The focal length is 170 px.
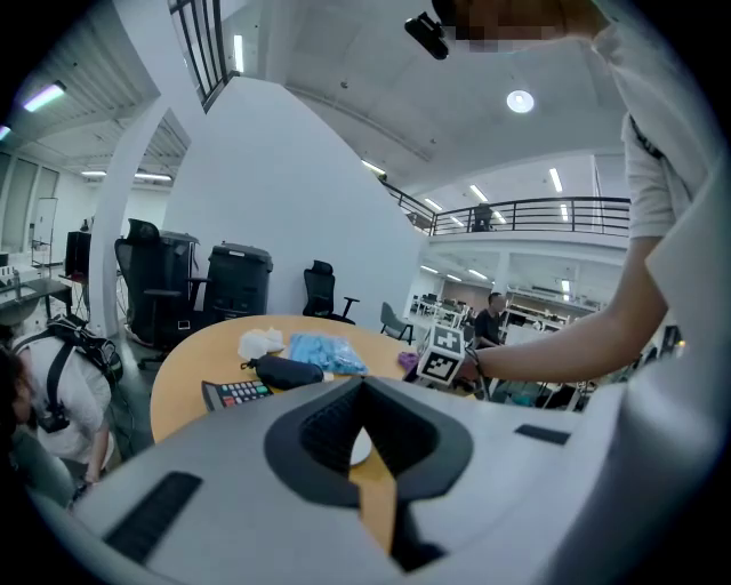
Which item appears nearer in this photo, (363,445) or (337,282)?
(363,445)

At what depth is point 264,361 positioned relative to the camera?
353 millimetres

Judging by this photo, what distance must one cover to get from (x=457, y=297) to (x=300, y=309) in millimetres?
4999

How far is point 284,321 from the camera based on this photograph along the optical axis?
792mm

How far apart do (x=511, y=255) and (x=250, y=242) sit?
4566 millimetres

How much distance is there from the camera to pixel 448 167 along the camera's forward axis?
373.9 centimetres

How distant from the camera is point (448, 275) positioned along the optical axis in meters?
5.451

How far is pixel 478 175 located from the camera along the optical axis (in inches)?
135.44

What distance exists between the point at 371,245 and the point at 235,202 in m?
1.990

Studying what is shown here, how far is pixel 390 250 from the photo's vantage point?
300.6cm

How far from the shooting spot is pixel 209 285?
120.5cm

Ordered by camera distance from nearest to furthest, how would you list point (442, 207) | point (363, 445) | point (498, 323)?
1. point (363, 445)
2. point (498, 323)
3. point (442, 207)

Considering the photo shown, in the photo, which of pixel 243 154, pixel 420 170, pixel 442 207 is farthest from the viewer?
pixel 442 207

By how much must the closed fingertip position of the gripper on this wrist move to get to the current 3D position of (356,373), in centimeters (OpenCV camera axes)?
(-3.3, 20.2, 39.9)

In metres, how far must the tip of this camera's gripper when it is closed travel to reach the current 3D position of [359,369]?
0.447

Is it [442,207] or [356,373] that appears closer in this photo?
[356,373]

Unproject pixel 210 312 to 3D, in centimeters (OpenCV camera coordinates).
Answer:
(-137.2, 18.6, 122.8)

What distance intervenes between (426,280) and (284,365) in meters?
5.845

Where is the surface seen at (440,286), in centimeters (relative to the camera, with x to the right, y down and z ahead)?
(259.5, -18.9, 563.0)

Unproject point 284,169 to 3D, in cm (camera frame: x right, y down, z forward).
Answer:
(-99.3, -152.3, 176.9)

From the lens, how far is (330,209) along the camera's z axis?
223.0cm

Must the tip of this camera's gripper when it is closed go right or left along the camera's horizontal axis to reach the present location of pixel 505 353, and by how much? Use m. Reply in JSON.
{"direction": "right", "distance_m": 0.242}

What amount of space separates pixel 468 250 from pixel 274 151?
4280mm

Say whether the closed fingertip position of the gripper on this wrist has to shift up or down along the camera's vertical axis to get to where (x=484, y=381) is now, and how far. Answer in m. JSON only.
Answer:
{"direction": "down", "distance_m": 0.114}

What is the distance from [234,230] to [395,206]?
8.361 ft

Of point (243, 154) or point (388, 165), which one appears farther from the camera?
point (388, 165)

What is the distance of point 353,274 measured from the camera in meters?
2.645
